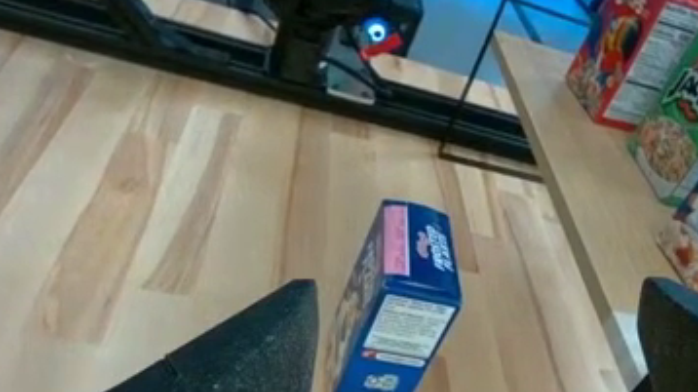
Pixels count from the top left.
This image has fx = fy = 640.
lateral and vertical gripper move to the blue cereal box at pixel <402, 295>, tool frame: 0.026 m left, 0.098 m down.
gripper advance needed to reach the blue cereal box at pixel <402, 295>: 0.184 m.
